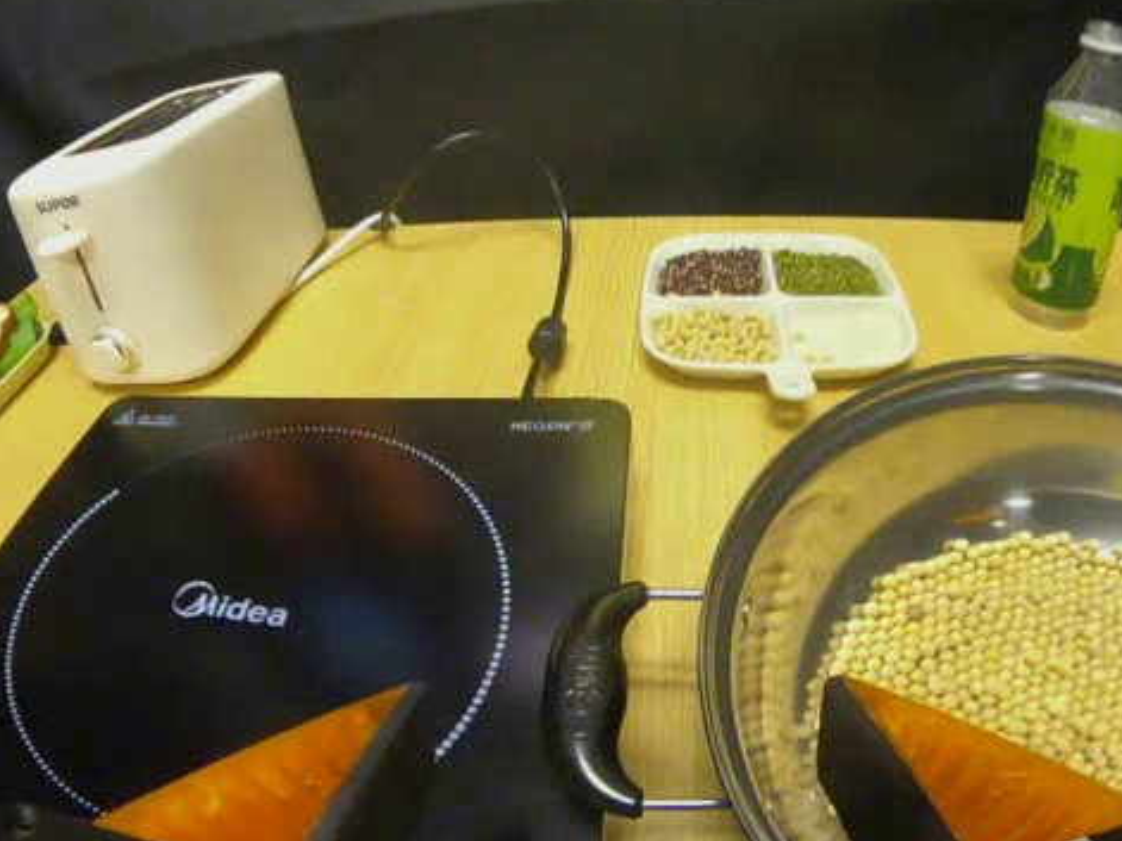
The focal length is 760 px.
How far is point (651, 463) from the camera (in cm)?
35.7
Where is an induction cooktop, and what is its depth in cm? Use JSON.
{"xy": [265, 632], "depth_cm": 21.9}
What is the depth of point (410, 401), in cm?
32.8
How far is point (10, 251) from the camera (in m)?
0.635
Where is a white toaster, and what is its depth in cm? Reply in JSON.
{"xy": [167, 220], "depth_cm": 36.1}
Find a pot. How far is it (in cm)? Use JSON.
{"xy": [1066, 632], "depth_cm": 24.0}
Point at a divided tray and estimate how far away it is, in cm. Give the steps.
Position in the image: (777, 308)
Opposite edges: (639, 318), (913, 318)
Size in pixels = 913 - 639 = 274 px
Physical size ≈ 16.2 cm
Depth = focal length * physical size / size in pixels = 760 * 16.2 / 274 = 44.9 cm
